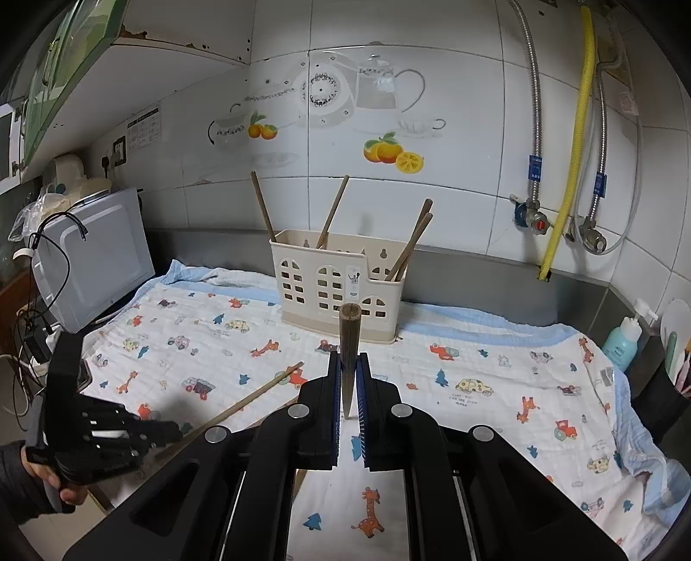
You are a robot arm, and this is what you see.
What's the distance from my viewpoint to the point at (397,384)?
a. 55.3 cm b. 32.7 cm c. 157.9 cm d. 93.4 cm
b.
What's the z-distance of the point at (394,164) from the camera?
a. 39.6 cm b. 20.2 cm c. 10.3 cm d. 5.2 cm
a.
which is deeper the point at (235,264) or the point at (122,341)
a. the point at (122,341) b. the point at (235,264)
b.
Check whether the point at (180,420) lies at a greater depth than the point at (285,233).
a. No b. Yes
a.
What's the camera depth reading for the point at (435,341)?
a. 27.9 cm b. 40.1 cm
b.
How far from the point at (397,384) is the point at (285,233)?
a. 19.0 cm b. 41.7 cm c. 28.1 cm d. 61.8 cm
c.
